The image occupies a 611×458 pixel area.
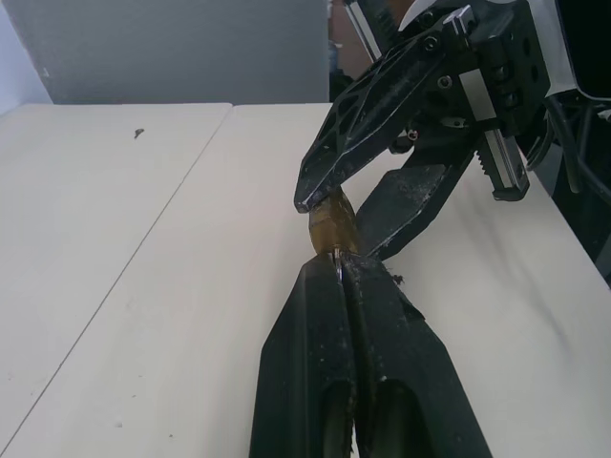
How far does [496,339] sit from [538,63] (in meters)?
0.175

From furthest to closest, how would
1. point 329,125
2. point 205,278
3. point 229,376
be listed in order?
1. point 205,278
2. point 229,376
3. point 329,125

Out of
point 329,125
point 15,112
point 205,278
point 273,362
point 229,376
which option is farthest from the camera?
point 15,112

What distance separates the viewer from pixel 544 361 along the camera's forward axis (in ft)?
0.748

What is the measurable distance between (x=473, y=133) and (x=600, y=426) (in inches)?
7.29

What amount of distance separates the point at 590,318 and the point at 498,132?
0.198 meters

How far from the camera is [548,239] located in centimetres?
30.5

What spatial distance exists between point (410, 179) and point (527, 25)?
0.063 meters

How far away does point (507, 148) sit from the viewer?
5.10 inches

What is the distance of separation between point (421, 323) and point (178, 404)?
20.1 cm

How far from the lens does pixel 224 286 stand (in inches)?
11.36

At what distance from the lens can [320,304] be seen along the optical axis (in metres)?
0.069

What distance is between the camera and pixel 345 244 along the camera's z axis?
3.73 inches

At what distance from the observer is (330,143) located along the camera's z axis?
109 mm

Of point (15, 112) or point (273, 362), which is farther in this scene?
point (15, 112)

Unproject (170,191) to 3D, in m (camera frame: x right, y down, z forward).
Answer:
(-0.142, -0.043, 0.397)

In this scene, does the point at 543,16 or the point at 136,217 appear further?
the point at 136,217

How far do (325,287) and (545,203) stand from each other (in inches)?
13.45

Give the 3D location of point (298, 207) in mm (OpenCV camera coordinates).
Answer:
(-2, -7, 109)

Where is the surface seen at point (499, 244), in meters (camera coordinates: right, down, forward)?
(0.158, 0.010, 0.303)

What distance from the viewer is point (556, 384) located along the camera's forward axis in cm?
21.7

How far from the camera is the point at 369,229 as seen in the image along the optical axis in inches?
4.50
